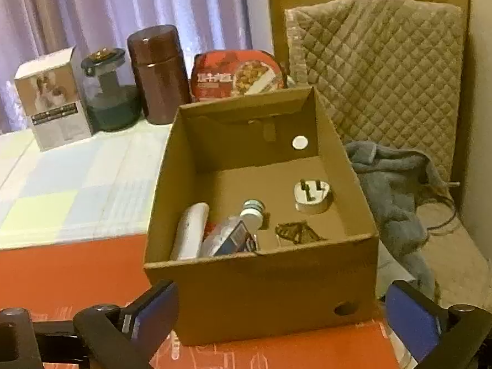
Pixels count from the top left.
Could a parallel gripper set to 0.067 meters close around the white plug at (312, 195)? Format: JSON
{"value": true}

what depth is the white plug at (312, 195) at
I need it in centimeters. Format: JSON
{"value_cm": 58.7}

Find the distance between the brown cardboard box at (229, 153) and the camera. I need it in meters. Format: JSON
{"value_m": 0.676}

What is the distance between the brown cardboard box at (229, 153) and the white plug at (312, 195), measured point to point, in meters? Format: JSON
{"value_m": 0.171}

